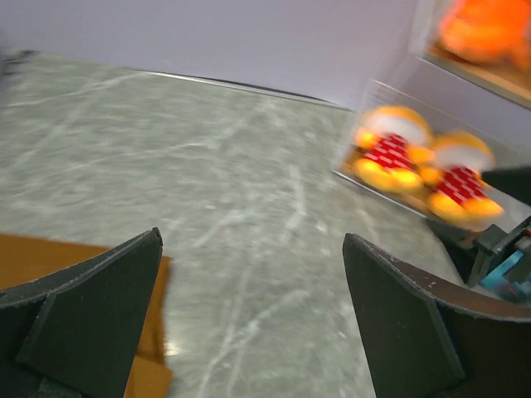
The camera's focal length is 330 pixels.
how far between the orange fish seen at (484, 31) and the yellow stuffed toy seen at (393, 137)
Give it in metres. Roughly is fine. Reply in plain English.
Straight-line distance, the orange fish seen at (484, 31) to the yellow stuffed toy seen at (393, 137): 0.21m.
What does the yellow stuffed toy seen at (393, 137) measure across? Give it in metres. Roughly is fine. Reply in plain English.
The yellow stuffed toy seen at (393, 137) is approximately 0.12m in width.
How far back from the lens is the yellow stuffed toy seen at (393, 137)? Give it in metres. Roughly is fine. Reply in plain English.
From the viewpoint of this photo, the yellow stuffed toy seen at (393, 137) is 0.55m away.
